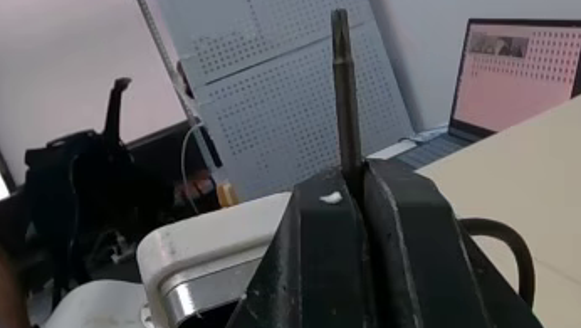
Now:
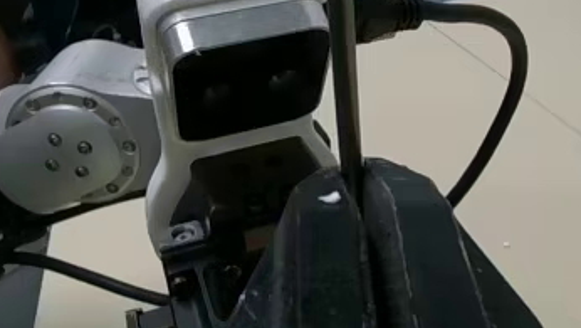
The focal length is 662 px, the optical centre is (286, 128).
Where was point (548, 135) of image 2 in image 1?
[554, 287]
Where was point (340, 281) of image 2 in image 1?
on the gripper
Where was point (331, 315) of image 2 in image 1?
on the gripper
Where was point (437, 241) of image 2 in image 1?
on the gripper
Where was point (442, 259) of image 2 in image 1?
on the gripper
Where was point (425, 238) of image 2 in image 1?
on the gripper
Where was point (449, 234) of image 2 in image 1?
on the gripper
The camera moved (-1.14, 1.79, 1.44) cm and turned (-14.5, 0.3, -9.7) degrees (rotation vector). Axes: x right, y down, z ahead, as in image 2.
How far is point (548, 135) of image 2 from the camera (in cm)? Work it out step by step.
In image 1: (554, 287)
Lens distortion: small
Without the rotation = (554, 287) rotated by (14.5, -0.3, 9.7) degrees = (525, 158)
Parallax in x = 525 - 548 = -23 px
Pixels from centre = 525 - 286 = 239 px
Depth = (focal length * move right - pixels from centre * move ahead) / parallax = (662 * (-1.14) - 239 * 1.44) / (-23) = (-754.68 - 344.16) / (-23) = -1098.84 / (-23) = 47.8 cm
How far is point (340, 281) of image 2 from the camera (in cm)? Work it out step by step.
In image 1: it moves with the camera, so can't triangulate
Depth ≈ 6.6 cm
